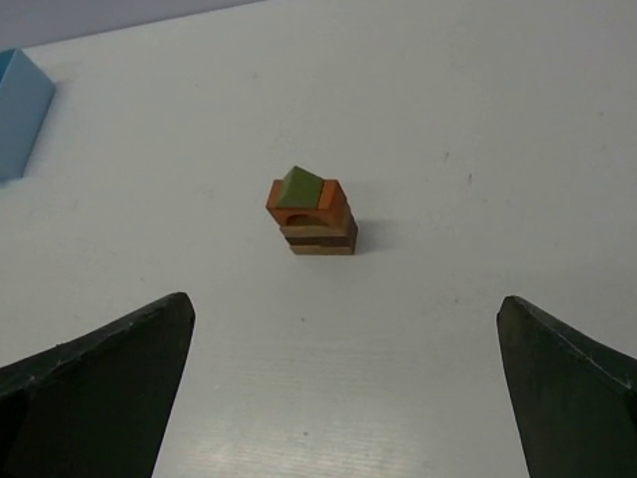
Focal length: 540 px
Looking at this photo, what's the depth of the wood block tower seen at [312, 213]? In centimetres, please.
44.8
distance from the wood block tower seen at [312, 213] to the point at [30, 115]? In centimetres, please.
49.8
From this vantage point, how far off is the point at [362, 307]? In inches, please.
18.2
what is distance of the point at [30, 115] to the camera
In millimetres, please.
741
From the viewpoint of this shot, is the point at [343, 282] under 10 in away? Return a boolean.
false
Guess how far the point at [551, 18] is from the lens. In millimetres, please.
549
